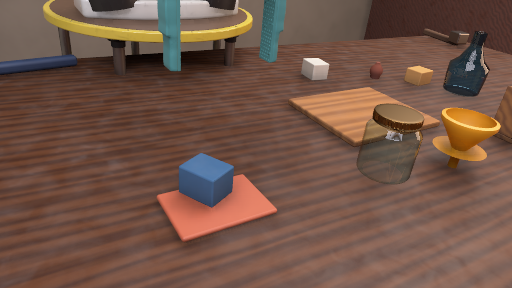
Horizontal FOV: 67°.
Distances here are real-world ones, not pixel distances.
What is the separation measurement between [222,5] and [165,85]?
30.6 cm

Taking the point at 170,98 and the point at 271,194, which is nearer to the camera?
the point at 271,194

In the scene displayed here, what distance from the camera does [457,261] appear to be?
19.19 inches

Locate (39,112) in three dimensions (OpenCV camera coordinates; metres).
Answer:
(-0.414, -0.060, 0.740)

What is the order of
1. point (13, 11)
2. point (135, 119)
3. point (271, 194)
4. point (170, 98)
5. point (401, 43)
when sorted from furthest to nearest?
point (13, 11) > point (401, 43) > point (170, 98) > point (135, 119) > point (271, 194)

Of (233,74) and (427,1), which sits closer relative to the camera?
(233,74)

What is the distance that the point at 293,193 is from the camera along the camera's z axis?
0.58 metres

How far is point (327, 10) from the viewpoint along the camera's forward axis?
307.8 centimetres

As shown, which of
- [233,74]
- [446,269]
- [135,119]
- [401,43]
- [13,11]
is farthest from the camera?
[13,11]

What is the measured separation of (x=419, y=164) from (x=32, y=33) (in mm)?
2162

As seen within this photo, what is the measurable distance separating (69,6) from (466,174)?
1036 millimetres

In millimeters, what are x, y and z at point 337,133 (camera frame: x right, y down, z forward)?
(160, -21, 760)

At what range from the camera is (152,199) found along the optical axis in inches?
21.26

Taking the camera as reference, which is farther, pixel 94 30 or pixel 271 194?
pixel 94 30

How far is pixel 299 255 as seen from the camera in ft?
1.55

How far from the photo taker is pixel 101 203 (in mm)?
522

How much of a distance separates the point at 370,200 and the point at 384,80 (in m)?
0.62

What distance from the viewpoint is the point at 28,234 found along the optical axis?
0.46 m

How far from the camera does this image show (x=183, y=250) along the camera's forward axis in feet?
1.51

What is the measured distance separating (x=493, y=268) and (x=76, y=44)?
7.646ft

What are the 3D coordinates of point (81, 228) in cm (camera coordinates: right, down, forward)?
(-21.5, 10.4, 47.7)

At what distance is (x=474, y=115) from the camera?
0.69m

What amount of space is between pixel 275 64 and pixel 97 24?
497mm
